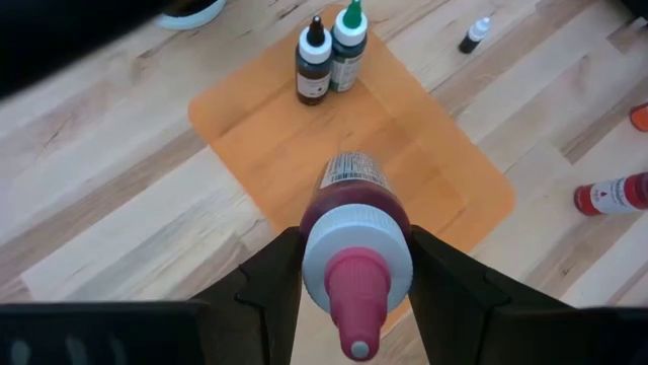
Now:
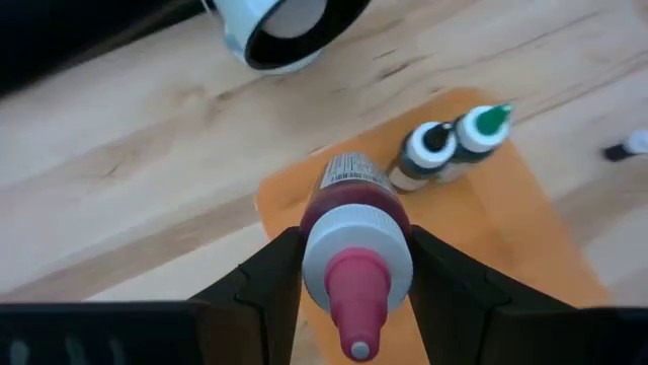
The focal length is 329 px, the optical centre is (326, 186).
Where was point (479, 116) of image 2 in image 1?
[344, 14]
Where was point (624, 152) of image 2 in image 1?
[471, 42]
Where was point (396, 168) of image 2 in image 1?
[298, 74]
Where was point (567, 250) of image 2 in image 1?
[446, 123]
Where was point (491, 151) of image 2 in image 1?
[363, 43]
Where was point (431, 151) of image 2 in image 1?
[314, 46]
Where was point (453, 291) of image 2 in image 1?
on the gripper
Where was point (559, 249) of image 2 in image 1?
[440, 124]
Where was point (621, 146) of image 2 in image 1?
[467, 37]
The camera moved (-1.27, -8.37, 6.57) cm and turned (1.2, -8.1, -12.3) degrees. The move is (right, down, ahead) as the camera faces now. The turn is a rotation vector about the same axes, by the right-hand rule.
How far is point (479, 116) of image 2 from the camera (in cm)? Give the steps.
In image 1: (344, 14)
Lens distortion: small
With the camera's turn undone = (344, 14) rotated by (-1.2, 8.1, 12.3) degrees = (427, 31)
Disparity in y = 31 − 116 = -85 px
Pixels from centre = 31 − 186 = -155 px
Depth = (focal length × move down − pixels from centre × move ahead) / disparity = (329 × (-8.37) − (-155) × 6.57) / (-85) = (-2753.73 − (-1018.35)) / (-85) = -1735.38 / (-85) = 20.4 cm
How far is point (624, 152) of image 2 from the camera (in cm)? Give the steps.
In image 1: (471, 42)
Lens distortion: small
With the camera's turn undone = (471, 42) rotated by (-1.2, 8.1, 12.3) degrees = (559, 80)
Disparity in y = 80 − 152 = -72 px
Pixels from centre = 80 − 186 = -106 px
Depth = (focal length × move down − pixels from centre × move ahead) / disparity = (329 × (-8.37) − (-106) × 6.57) / (-72) = (-2753.73 − (-696.42)) / (-72) = -2057.31 / (-72) = 28.6 cm
